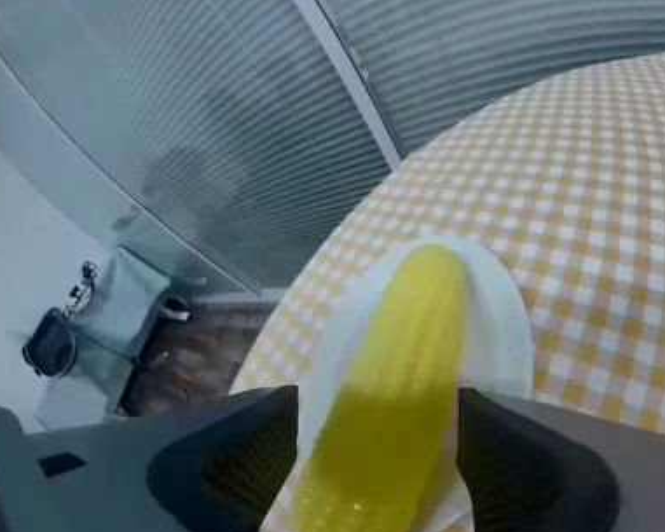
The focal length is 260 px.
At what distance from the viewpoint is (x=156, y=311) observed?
1808mm

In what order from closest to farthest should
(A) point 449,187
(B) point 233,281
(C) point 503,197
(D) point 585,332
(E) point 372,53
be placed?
(D) point 585,332 < (C) point 503,197 < (A) point 449,187 < (E) point 372,53 < (B) point 233,281

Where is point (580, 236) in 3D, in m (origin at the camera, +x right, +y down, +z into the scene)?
(0.154, -0.019, 0.122)

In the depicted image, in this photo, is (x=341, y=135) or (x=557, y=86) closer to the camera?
(x=557, y=86)

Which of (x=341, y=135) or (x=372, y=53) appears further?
(x=341, y=135)

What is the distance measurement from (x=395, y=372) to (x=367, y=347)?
1.9cm

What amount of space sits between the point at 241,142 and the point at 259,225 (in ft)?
1.113

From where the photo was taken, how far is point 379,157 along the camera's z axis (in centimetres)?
55.7

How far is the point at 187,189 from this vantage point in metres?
0.854

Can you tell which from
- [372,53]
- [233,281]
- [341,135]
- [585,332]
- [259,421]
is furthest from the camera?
[233,281]

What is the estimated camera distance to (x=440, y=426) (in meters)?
0.102

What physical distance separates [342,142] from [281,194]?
0.273 meters

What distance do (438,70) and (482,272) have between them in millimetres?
424

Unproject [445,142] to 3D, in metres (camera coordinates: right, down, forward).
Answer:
(0.126, -0.143, 0.266)

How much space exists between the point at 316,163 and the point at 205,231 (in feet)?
2.176

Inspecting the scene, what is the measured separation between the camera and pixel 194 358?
161.6cm

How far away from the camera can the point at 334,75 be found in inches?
17.08

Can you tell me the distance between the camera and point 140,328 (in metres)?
1.560

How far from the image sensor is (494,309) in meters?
0.121

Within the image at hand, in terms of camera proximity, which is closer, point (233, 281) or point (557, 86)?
point (557, 86)

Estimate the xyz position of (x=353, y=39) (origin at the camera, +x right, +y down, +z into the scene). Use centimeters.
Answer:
(2.4, -39.1, 37.1)

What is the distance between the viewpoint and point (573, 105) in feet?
0.609

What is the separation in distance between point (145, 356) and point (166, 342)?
0.294 meters
